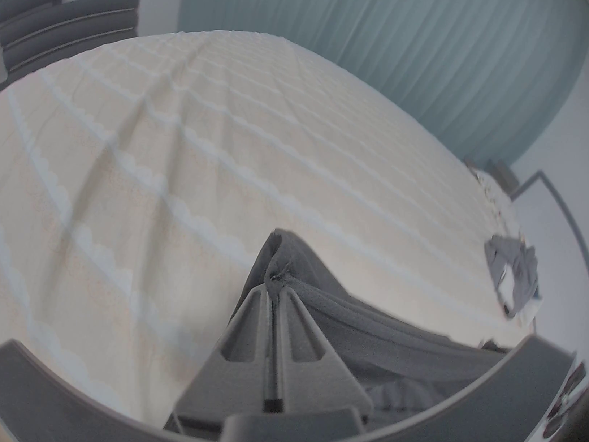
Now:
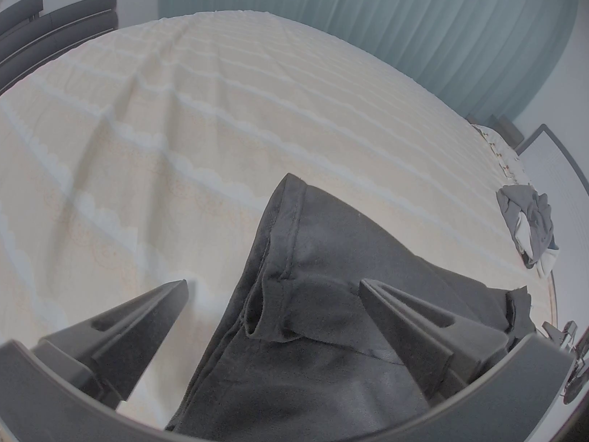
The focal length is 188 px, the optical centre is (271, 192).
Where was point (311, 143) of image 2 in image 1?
[307, 196]
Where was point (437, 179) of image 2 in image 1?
[426, 233]
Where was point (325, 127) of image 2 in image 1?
[323, 178]
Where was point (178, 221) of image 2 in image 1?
[171, 270]
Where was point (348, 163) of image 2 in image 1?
[340, 220]
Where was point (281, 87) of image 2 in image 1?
[285, 129]
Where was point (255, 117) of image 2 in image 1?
[256, 163]
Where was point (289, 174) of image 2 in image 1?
[278, 228]
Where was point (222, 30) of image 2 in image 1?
[237, 55]
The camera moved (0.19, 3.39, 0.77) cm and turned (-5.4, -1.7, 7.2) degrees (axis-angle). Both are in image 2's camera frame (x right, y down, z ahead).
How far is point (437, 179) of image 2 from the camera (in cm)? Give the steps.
Match in image 1: (426, 233)
Lens distortion: too large to triangulate
Depth by eye ≈ 24.6 cm
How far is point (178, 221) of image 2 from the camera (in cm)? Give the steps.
Match in image 1: (171, 270)
Lens distortion: too large to triangulate
Depth by eye ≈ 12.3 cm
